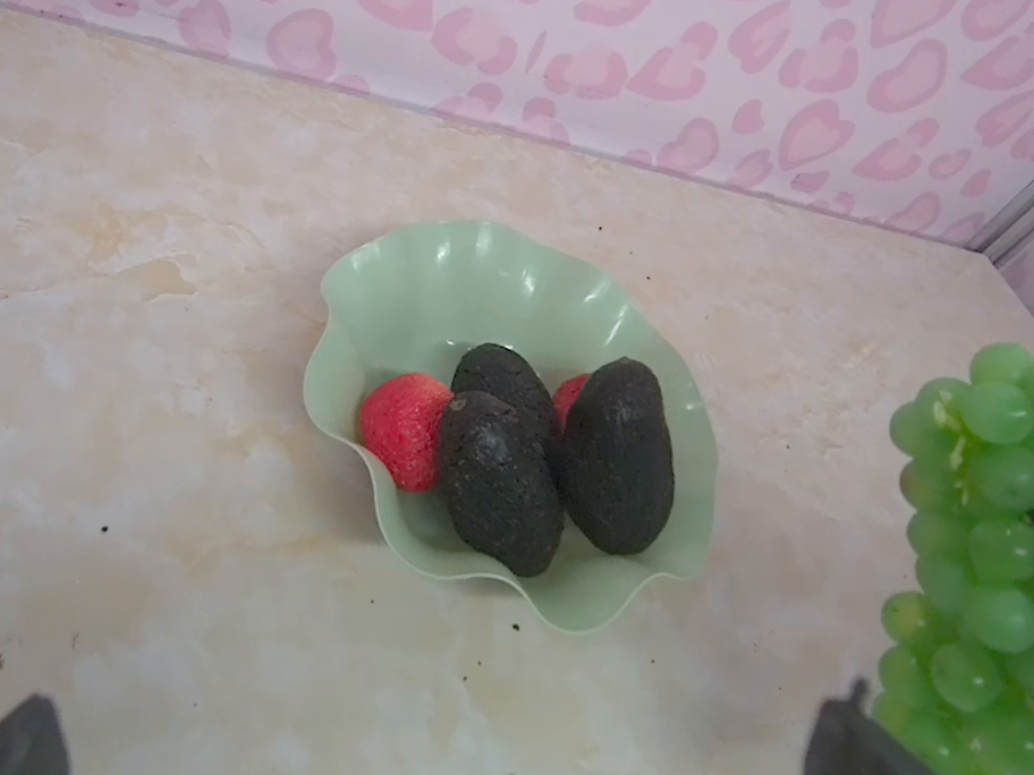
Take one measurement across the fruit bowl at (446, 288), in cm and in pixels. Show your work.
Real span ≈ 21.7 cm
Edge pixels: (400, 229), (627, 602)
Span in the image = √((627 - 400)² + (602 - 229)²) = 437 px
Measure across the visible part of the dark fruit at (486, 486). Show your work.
Real span ≈ 5.0 cm
Edge pixels: (443, 496), (551, 471)
Span in the image = √((551 - 443)² + (496 - 471)²) = 111 px
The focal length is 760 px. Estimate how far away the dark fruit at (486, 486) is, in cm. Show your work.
Distance from the camera = focal length · real span / span in the image = 760 · 5.0 / 111 = 34.2 cm
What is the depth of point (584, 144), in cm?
72.5
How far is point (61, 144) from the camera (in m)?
0.478
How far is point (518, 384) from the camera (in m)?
0.405
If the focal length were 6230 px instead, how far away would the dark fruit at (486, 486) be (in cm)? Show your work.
Distance from the camera = focal length · real span / span in the image = 6230 · 5.0 / 111 = 280.6 cm
